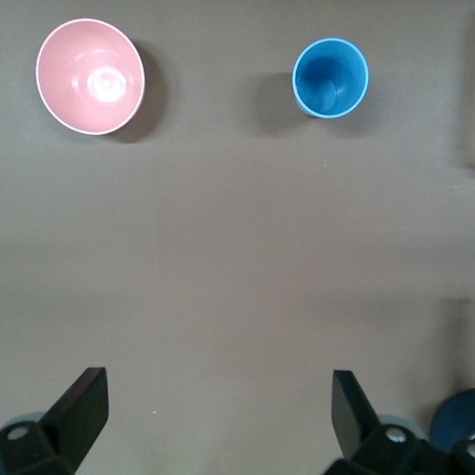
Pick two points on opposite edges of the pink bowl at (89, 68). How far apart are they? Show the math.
Real size ≈ 13.3 cm
Edge pixels: (36, 76), (143, 76)
Apparent size = 143 - 36 = 107 px
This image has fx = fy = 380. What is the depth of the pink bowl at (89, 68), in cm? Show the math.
Depth = focal length * real size / apparent size = 380 * 13.3 / 107 = 47.2 cm
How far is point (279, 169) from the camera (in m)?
0.541
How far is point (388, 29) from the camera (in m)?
0.501
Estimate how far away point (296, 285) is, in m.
0.574
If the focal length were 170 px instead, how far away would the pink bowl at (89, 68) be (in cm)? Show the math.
Depth = focal length * real size / apparent size = 170 * 13.3 / 107 = 21.1 cm
